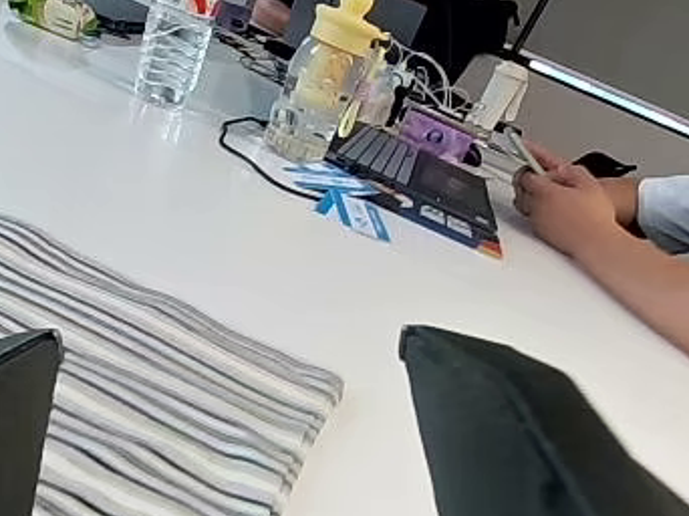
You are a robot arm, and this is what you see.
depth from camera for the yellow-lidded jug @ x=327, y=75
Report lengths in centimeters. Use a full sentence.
The distance between the lens and the yellow-lidded jug @ x=327, y=75 is 70.0 centimeters.
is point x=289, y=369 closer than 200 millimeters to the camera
No.
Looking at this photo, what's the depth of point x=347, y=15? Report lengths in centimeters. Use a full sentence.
The distance between the lens and point x=347, y=15 is 68.7 centimeters.
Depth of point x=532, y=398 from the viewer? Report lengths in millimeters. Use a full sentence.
Point x=532, y=398 lies at roughly 73 millimeters from the camera.
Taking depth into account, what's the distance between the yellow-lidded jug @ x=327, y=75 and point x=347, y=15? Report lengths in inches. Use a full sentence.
The yellow-lidded jug @ x=327, y=75 and point x=347, y=15 are 2.5 inches apart.
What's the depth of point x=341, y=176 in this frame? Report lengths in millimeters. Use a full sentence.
In camera coordinates, point x=341, y=176 has a depth of 745 millimeters.
